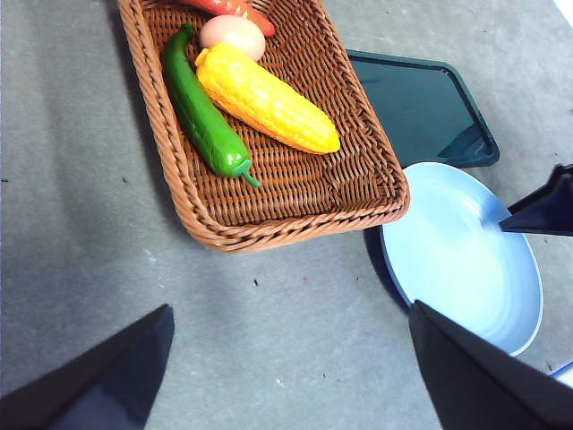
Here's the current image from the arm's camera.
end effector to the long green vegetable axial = 213 millimetres
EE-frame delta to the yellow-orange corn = left 23 millimetres, up 44 millimetres and forward 235 millimetres
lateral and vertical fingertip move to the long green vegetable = left 70 millimetres and up 39 millimetres
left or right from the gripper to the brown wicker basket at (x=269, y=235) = left
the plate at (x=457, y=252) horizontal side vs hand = right
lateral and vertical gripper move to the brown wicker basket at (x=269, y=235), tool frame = left 17 millimetres and down 33 millimetres
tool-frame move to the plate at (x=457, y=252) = right 168 millimetres, down 112 millimetres and forward 277 millimetres
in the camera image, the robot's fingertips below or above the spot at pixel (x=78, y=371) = above
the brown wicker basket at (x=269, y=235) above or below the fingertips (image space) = above
